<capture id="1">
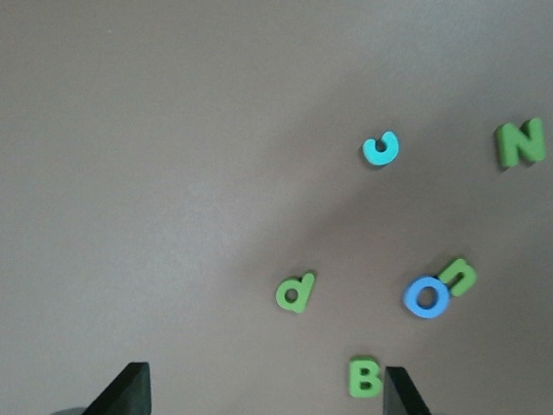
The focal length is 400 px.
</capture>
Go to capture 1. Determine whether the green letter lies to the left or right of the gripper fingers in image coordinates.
right
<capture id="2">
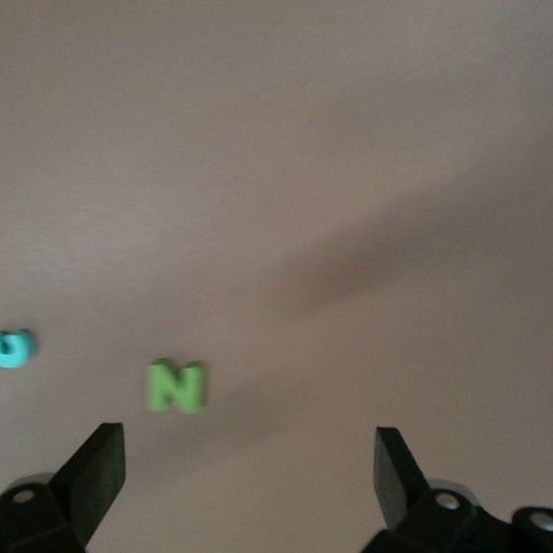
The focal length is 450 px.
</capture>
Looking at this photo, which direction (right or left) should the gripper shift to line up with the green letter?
left
